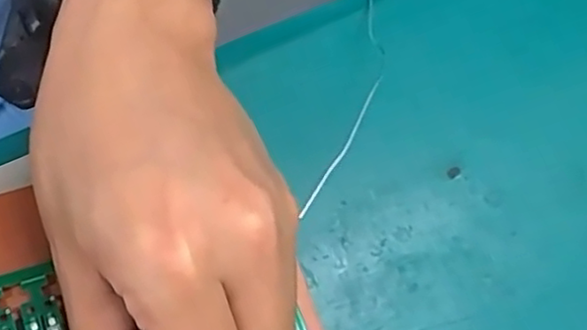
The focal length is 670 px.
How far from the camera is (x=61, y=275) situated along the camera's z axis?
7.97 inches

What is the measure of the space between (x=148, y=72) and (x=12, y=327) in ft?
0.360

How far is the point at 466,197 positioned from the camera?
11.41 inches

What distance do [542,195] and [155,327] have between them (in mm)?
183

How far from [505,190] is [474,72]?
5.3 cm

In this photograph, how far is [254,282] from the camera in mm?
181

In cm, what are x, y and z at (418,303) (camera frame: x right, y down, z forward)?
(4.5, 5.3, 27.2)

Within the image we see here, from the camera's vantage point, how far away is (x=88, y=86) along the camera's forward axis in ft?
0.636

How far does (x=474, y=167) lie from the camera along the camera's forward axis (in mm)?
294

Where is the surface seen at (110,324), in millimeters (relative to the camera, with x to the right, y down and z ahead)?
(-58, 51, 204)

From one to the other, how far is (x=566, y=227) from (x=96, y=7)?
20.2cm

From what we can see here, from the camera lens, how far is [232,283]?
0.588 feet

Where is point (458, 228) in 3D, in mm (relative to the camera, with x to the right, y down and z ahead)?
(62, 25, 285)

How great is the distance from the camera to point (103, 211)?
0.573 feet

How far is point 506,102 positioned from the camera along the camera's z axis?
307 mm

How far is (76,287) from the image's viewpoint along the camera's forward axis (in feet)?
0.659

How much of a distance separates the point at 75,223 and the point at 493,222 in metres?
0.173
